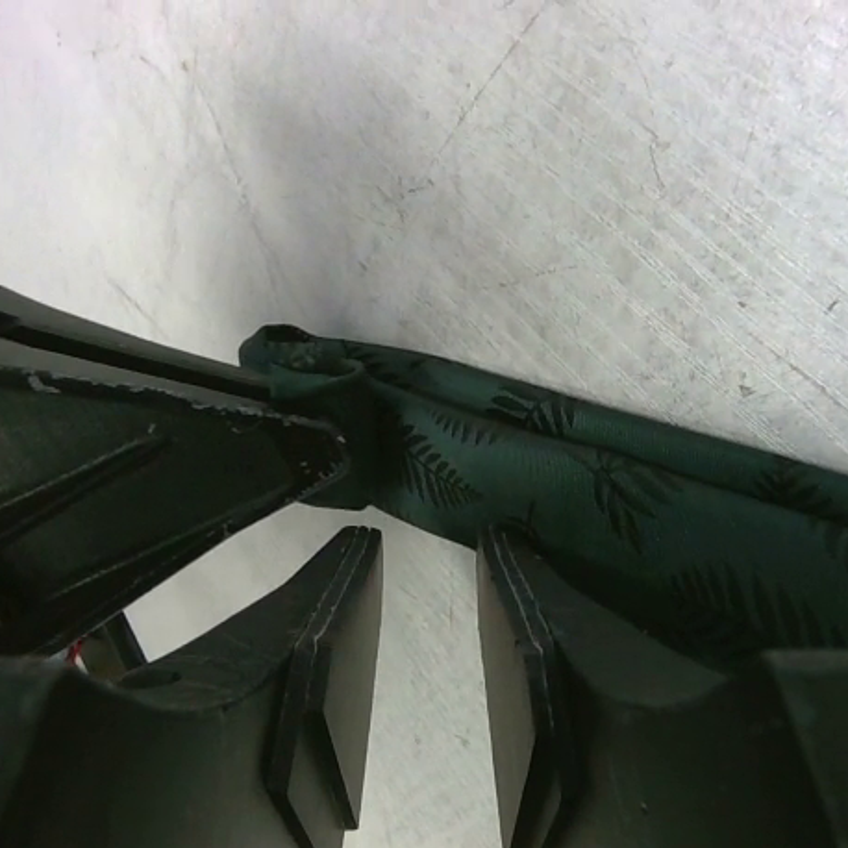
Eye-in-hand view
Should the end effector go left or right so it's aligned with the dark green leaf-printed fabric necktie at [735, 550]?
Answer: Confirmed: right.
